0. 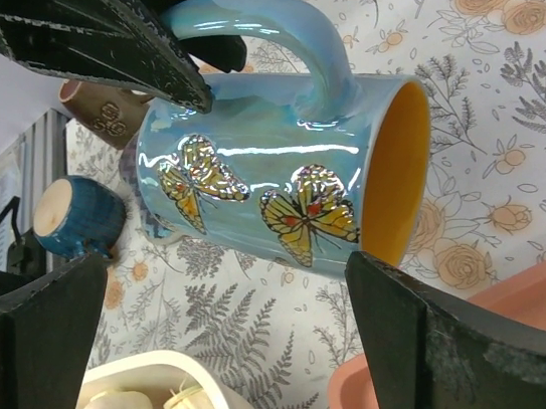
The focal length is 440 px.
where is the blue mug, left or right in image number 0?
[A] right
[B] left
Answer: B
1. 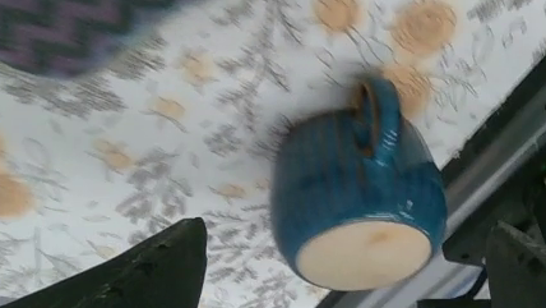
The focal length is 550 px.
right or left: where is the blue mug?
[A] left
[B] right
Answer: B
